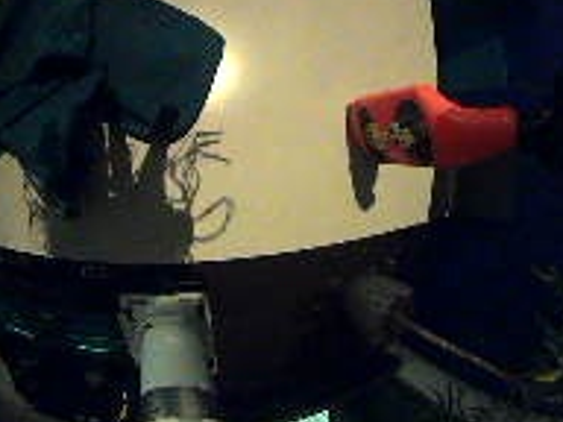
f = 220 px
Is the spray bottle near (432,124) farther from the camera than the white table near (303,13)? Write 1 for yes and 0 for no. 0
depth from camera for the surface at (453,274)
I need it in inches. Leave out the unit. 53.5
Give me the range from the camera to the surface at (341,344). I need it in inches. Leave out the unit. 71.3
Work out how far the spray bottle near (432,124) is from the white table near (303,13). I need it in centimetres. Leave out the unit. 23.7
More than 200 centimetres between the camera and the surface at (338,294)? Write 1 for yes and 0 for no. 0
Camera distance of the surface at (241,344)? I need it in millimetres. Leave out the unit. 1469
